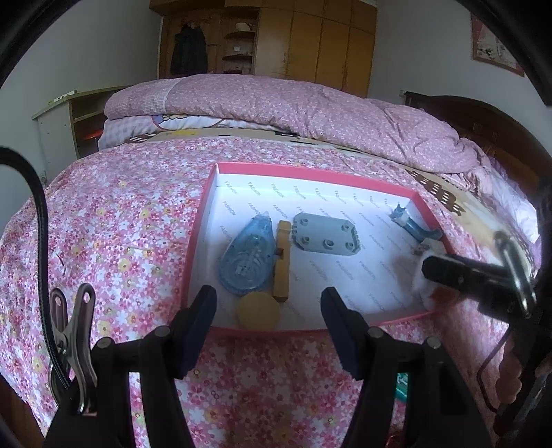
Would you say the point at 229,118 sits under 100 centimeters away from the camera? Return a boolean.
True
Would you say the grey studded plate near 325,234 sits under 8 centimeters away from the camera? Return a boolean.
False
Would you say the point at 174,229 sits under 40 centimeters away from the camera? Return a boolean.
True
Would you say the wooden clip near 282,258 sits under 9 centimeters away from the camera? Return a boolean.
False
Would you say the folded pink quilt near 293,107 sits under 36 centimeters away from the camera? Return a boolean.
False
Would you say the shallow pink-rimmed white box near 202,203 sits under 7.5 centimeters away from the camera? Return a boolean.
False
